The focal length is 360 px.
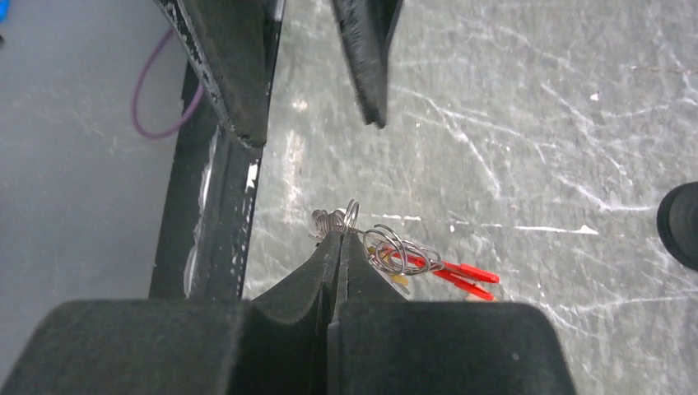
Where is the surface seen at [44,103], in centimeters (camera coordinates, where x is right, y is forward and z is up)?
(-45.5, 51.6, 13.5)

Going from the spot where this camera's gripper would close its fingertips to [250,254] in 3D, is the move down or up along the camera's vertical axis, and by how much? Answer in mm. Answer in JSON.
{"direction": "down", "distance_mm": 57}

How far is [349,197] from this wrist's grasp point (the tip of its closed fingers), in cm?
31.4

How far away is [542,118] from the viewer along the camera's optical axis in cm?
46.6

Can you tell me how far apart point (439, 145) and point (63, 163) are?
0.520 meters

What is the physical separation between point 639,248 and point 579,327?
0.121m

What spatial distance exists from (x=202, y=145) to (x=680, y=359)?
25.02 inches

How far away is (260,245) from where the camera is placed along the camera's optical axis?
459 mm

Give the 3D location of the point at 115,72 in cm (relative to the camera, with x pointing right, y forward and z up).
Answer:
(-35.0, 51.6, 18.0)

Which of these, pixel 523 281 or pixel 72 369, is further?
pixel 523 281

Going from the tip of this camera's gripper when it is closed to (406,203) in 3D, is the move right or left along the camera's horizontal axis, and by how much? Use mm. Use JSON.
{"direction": "right", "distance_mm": 70}

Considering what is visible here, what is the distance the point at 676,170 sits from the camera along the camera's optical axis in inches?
17.38

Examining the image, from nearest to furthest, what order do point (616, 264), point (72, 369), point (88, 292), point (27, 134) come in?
point (72, 369) → point (616, 264) → point (88, 292) → point (27, 134)

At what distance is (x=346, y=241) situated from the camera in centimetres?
13.1

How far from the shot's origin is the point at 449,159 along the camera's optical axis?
1.521 ft

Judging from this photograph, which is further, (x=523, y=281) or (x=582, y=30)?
(x=582, y=30)

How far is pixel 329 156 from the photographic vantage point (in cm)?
47.5

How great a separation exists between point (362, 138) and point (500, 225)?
0.207 metres

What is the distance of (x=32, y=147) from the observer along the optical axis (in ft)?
1.652

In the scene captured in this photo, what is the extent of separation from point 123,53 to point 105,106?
85 millimetres

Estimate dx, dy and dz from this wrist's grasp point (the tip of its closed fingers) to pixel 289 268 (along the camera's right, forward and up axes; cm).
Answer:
(-7.8, 30.2, -7.3)

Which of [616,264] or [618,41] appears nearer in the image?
[616,264]

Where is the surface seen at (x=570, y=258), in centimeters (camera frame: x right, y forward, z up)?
(26.1, 43.0, -7.6)

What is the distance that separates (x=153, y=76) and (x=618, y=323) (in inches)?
27.02

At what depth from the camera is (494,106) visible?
47.3cm

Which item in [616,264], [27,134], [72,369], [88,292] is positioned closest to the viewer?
[72,369]

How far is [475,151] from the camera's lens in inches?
18.24
